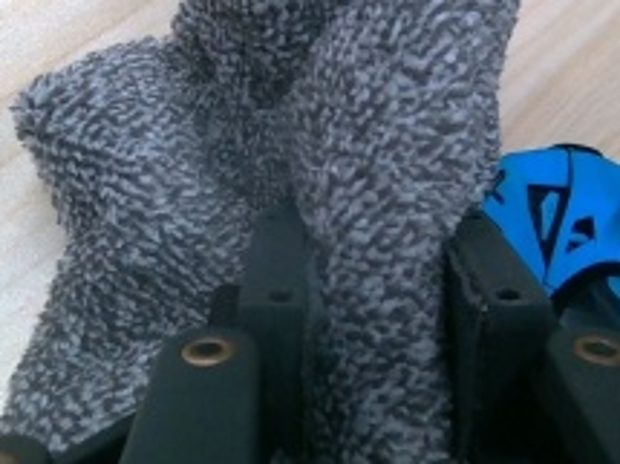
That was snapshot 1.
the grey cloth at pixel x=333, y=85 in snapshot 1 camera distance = 3in
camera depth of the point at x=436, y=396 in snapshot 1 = 3in
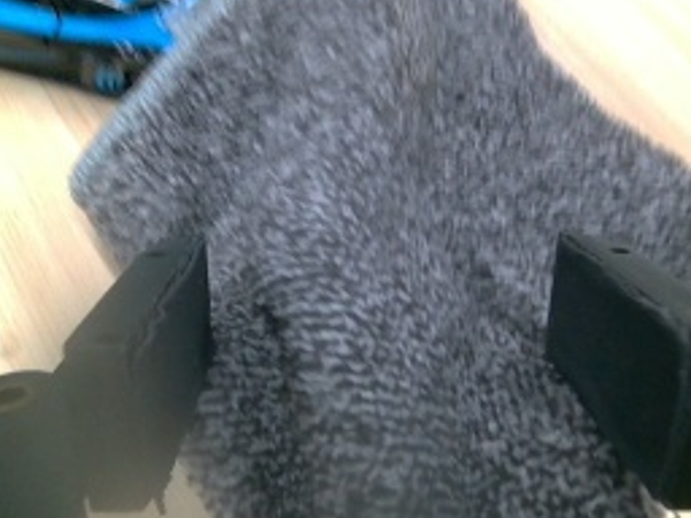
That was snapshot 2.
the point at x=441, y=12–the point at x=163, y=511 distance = 6in
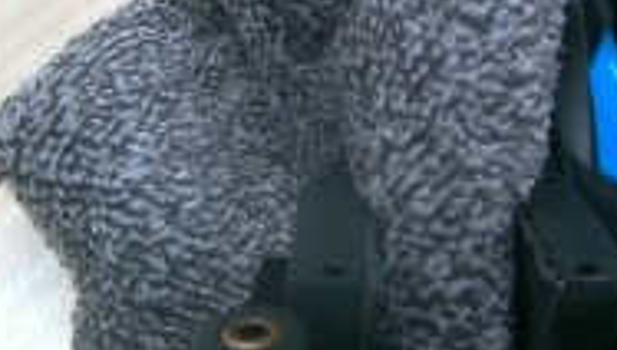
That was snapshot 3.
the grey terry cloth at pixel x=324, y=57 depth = 4in
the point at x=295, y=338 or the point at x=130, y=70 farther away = the point at x=130, y=70
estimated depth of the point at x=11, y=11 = 5in
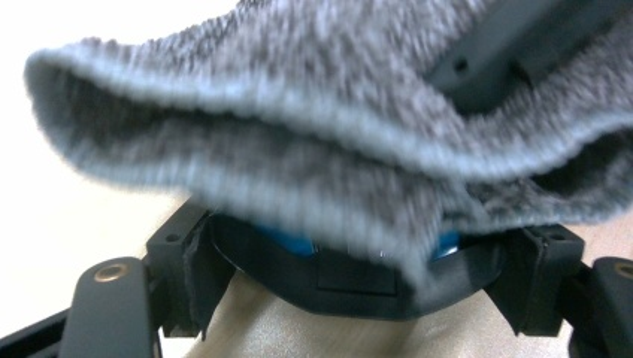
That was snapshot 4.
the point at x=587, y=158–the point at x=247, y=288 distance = 4in
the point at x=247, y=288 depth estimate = 4in
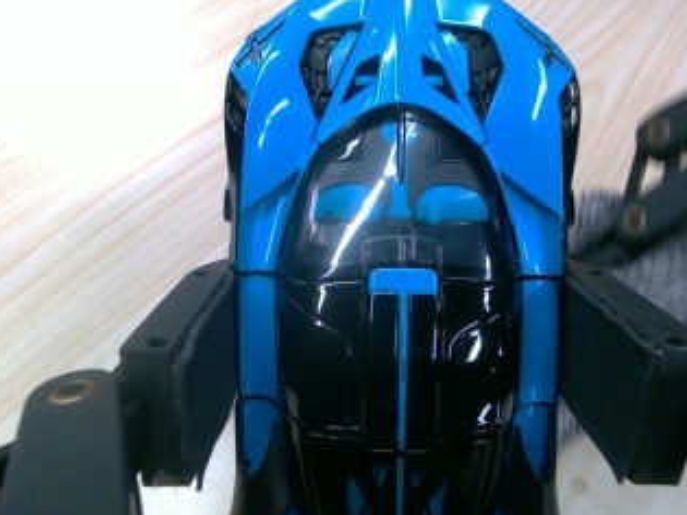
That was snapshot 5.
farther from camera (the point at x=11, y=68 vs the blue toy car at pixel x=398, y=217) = the point at x=11, y=68
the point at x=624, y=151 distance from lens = 10in
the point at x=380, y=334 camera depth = 3in
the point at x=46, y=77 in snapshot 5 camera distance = 9in
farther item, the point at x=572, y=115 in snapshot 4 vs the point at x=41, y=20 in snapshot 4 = the point at x=41, y=20 in snapshot 4
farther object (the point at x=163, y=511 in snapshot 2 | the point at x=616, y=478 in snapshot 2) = the point at x=163, y=511 in snapshot 2
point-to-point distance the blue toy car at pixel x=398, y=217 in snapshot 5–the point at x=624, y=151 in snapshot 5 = 9in
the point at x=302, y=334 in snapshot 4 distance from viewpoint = 4in
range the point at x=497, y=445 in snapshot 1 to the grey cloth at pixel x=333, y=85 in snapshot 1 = 2in
